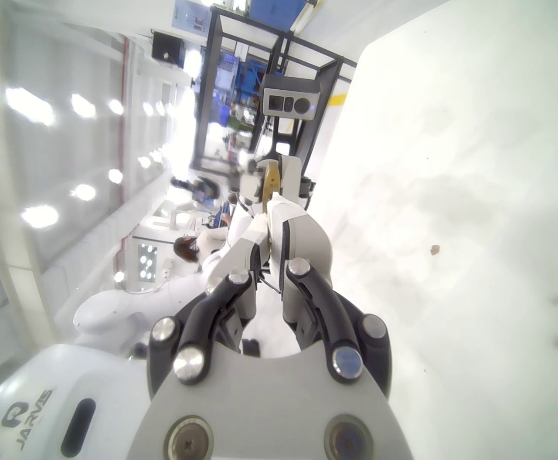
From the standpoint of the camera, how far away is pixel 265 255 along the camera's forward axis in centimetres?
11.0

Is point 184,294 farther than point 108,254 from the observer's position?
No

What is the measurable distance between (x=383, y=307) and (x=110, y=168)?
5.572m

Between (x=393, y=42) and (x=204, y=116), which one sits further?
(x=204, y=116)

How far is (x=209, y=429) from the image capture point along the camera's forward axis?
0.046 metres

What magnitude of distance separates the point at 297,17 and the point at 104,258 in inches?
241.16

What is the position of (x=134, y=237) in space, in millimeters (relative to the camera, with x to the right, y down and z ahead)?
(-3462, 387, 5074)

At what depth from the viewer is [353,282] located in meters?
0.406

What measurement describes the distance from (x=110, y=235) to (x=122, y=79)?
10.619ft

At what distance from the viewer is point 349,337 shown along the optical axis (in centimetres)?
6.4

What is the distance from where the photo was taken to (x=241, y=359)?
6.0cm

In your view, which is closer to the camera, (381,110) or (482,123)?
(482,123)

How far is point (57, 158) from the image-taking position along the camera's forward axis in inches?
125.26

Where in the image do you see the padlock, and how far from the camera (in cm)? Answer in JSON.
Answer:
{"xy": [271, 182], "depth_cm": 18.1}

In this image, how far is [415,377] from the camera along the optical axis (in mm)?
250

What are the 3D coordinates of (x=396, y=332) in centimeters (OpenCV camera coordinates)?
(17.6, 16.0, 29.2)

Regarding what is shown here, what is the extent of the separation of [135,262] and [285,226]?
6176mm

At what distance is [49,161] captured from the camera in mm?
3068
